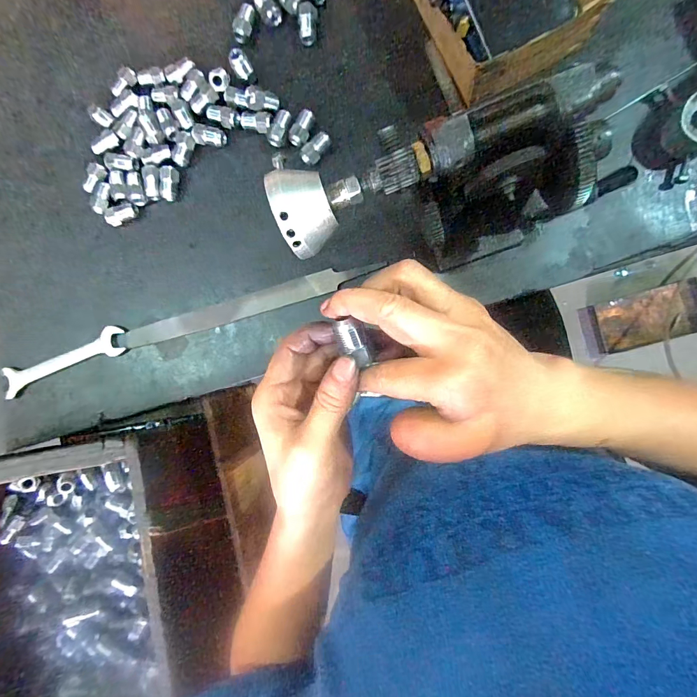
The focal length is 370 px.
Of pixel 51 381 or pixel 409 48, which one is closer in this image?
pixel 409 48

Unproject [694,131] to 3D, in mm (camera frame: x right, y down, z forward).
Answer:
(289, -181, 312)

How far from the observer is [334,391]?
0.212 metres

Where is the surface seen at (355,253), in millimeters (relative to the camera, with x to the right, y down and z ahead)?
(7, -96, 378)

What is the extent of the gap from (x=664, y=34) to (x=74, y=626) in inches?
32.33

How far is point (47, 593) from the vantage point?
41.3 cm

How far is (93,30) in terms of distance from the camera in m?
0.440

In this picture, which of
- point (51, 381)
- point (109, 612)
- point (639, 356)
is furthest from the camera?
point (639, 356)

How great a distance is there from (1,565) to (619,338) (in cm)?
115.9

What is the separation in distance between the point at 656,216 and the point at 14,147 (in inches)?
28.29

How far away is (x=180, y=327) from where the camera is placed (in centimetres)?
42.2

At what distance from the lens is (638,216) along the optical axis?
0.350 m

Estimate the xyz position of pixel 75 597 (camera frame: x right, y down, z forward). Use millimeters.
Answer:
(-290, 265, 397)

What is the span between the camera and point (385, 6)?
37.2 centimetres

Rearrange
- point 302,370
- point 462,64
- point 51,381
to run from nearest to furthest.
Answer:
1. point 302,370
2. point 462,64
3. point 51,381

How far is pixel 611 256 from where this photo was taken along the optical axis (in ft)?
1.169

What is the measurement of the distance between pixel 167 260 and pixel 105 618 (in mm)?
394

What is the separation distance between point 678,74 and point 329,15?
336 millimetres

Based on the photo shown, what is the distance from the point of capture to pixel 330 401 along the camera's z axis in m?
0.211

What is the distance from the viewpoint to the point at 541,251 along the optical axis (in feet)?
1.181

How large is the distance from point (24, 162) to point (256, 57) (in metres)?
0.312

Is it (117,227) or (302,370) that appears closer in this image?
(302,370)

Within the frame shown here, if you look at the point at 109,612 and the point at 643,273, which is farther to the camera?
the point at 643,273
